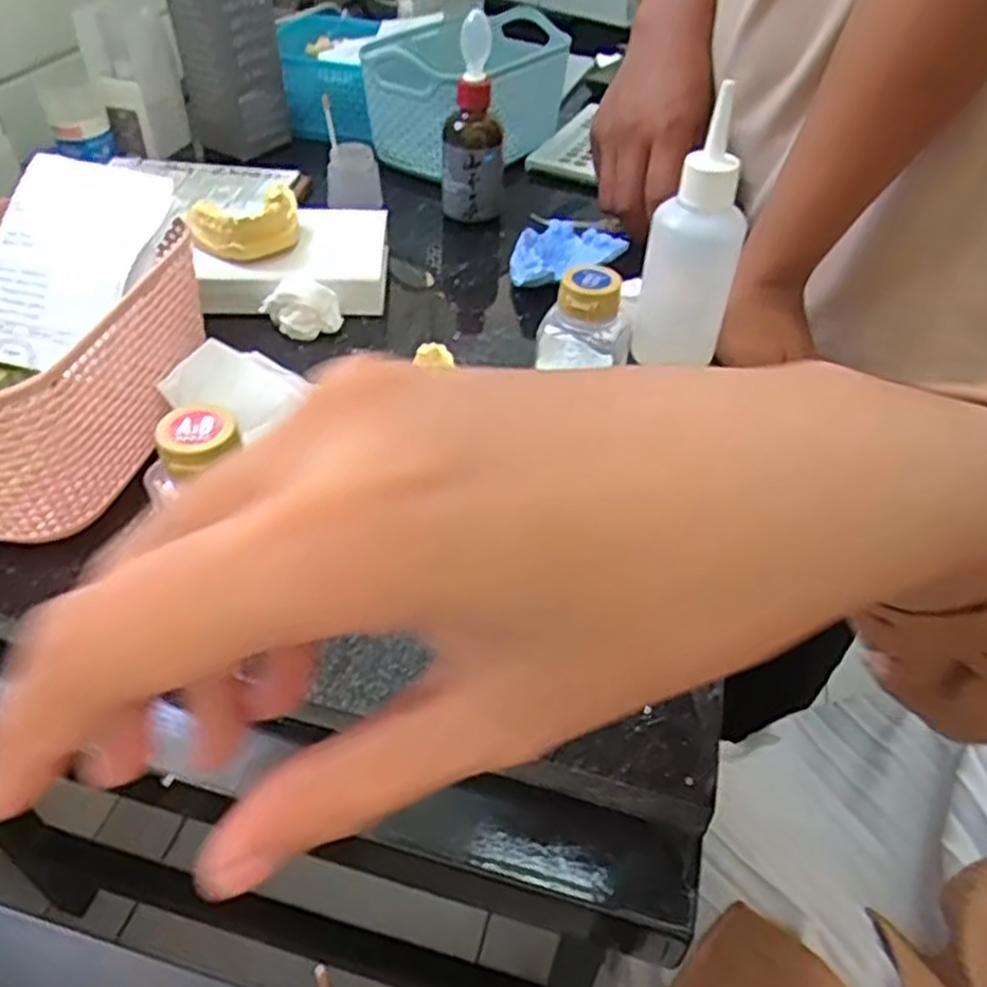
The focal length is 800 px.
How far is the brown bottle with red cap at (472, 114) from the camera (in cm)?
54.8
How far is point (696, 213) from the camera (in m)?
0.389
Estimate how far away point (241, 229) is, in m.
0.473
